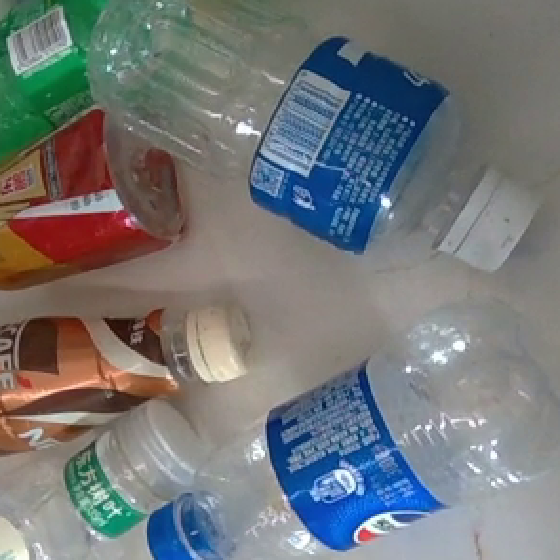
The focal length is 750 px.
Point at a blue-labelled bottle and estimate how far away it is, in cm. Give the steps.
Location: (446, 421)
Edge pixels: (309, 392), (389, 531)
Size in the image = √((389 − 309)² + (531 − 392)²) = 160 px
Real size ≈ 5.2 cm
Distance from the camera = focal length × real size ÷ size in the image = 750 × 5.2 ÷ 160 = 24.4 cm
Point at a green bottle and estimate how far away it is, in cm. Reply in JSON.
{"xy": [0, 90], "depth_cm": 32.8}
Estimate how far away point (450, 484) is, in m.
0.227
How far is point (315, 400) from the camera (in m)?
0.250
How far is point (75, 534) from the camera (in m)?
0.308
